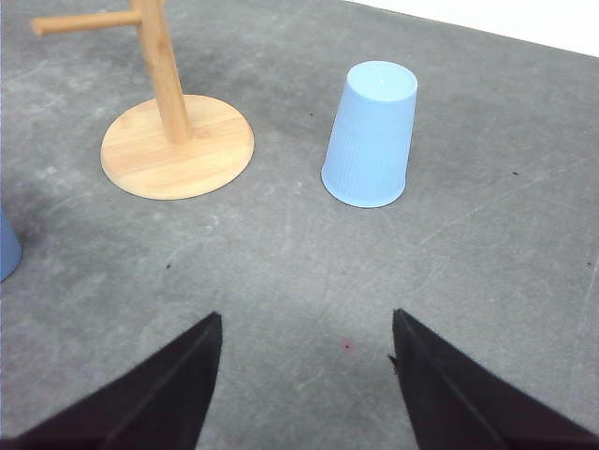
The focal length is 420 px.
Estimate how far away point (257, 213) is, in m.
0.39
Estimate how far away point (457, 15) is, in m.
0.62
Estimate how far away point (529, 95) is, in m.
0.52
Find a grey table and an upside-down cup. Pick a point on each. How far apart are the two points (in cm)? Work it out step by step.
Grey table: at (488, 281), depth ≈ 35.1 cm
Upside-down cup: at (372, 134), depth ≈ 34.4 cm
Difference across the image ≈ 15.4 cm
Depth difference = 35.1 − 34.4 = 0.7 cm
Distance = √(difference across the image² + depth difference²) = √(15.4² + 0.7²) = 15.4 cm
